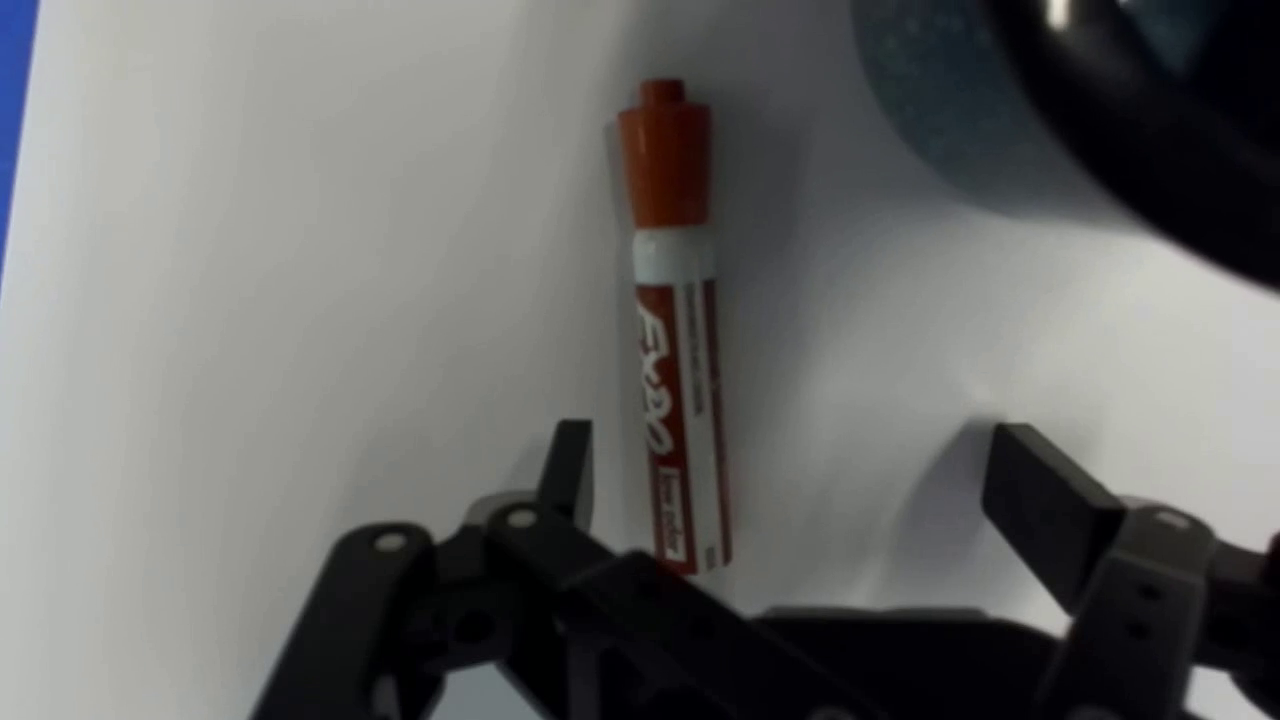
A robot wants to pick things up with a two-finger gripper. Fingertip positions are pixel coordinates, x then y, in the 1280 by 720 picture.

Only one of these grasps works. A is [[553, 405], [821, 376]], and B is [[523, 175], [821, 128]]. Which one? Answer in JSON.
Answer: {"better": "A", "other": "blocked"}

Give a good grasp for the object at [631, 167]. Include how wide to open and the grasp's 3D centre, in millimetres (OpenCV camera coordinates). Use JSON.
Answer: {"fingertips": [[593, 336], [772, 325]], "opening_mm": 39, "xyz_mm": [8, -7, 159]}

